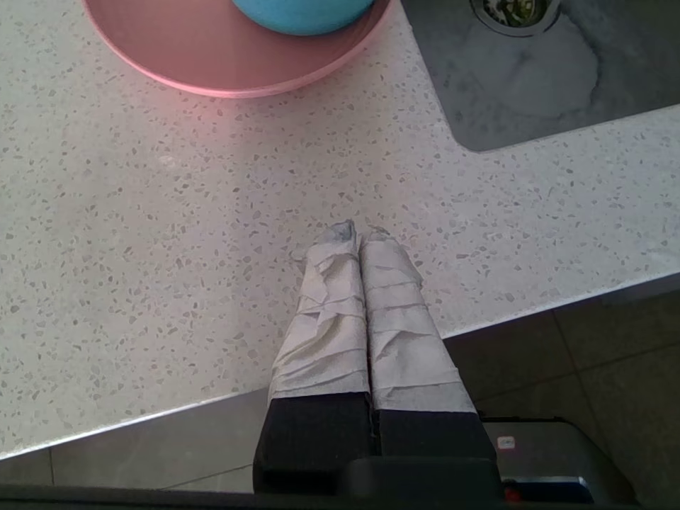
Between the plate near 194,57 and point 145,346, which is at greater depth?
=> the plate near 194,57
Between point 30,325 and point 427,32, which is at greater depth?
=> point 427,32
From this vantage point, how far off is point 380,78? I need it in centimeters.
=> 29.8 cm
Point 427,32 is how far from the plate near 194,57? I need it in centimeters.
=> 15.4 cm
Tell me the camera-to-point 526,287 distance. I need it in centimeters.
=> 26.3 cm
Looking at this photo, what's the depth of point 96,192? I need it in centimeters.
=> 26.9 cm
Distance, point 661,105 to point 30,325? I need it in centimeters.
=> 40.0 cm
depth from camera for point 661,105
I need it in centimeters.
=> 29.6 cm
